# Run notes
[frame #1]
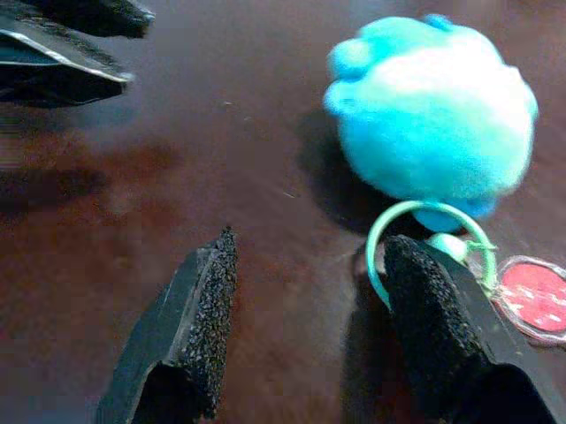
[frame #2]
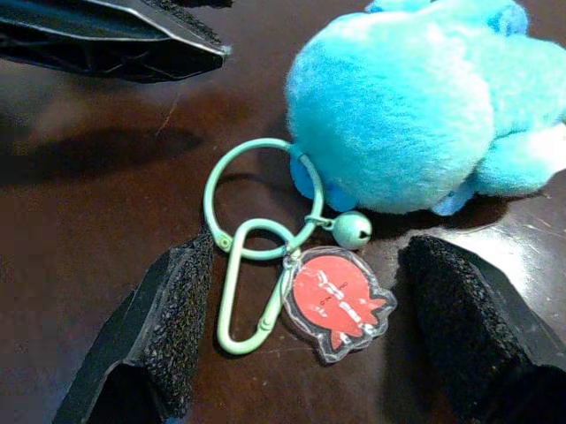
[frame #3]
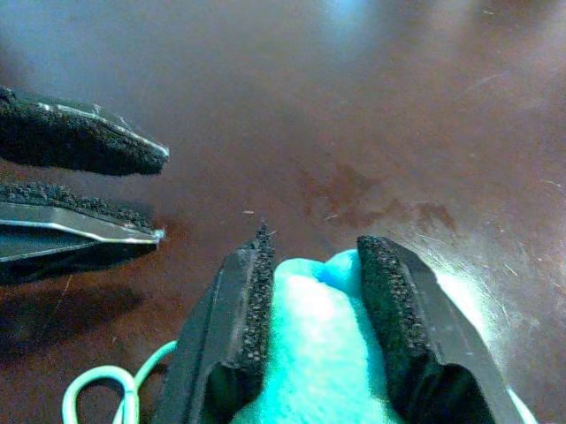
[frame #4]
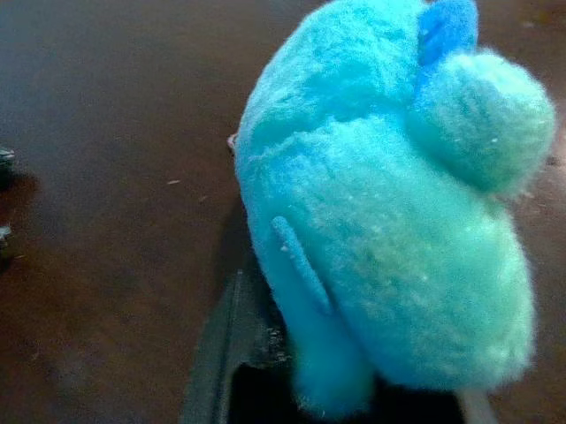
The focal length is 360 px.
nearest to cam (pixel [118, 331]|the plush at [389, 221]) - The plush at [389, 221]
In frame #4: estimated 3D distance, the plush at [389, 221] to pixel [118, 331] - 3.3 in
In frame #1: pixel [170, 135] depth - 6.3 in
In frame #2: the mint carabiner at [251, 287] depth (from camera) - 4.4 in
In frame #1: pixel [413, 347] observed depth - 3.3 in
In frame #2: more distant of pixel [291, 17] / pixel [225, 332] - Pixel [291, 17]
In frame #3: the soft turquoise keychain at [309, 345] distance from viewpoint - 3.2 in
